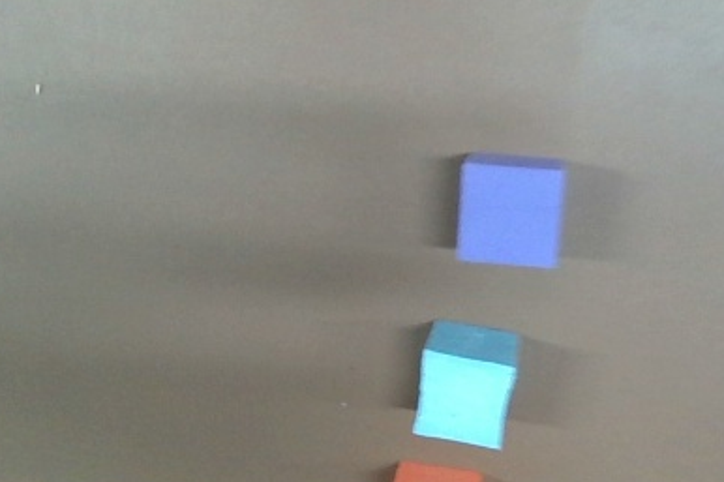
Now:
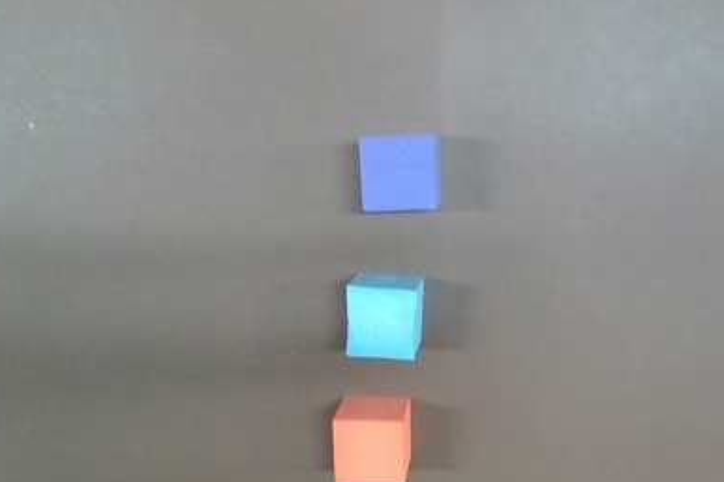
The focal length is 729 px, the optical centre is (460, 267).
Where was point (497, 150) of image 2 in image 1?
[639, 188]
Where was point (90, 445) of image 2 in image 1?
[92, 475]
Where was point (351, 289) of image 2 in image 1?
[430, 354]
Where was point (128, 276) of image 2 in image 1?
[148, 288]
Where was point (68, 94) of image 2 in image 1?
[85, 52]
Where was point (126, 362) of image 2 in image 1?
[140, 389]
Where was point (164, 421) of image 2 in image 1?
[180, 460]
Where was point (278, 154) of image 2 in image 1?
[350, 160]
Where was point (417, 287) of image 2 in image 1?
[512, 359]
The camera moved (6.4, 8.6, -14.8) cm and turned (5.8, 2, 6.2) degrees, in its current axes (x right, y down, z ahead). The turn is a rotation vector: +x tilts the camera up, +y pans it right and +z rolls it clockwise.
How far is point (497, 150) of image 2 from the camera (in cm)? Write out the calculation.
Match in image 1: (639, 188)
Lens distortion: small
Corrected for the turn = (639, 188) rotated by (-5.8, -2, -6.2) degrees = (606, 245)
Parallax in x = 606 - 497 = 109 px
Pixels from centre = 606 - 460 = 146 px
Depth = (focal length * move right - pixels from centre * move ahead) / parallax = (729 * 6.4 - 146 * (-14.8)) / 109 = (4665.6 - (-2160.8)) / 109 = 6826.4 / 109 = 62.6 cm
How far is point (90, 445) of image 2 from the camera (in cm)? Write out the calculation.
Match in image 1: (92, 475)
Lens distortion: small
Corrected for the turn = (92, 475) rotated by (-5.8, -2, -6.2) degrees = (75, 605)
Parallax in y = 605 - 445 = 160 px
Pixels from centre = 605 - 267 = 338 px
Depth = (focal length * move down - pixels from centre * move ahead) / parallax = (729 * 8.6 - 338 * (-14.8)) / 160 = (6269.4 - (-5002.4)) / 160 = 11271.8 / 160 = 70.4 cm
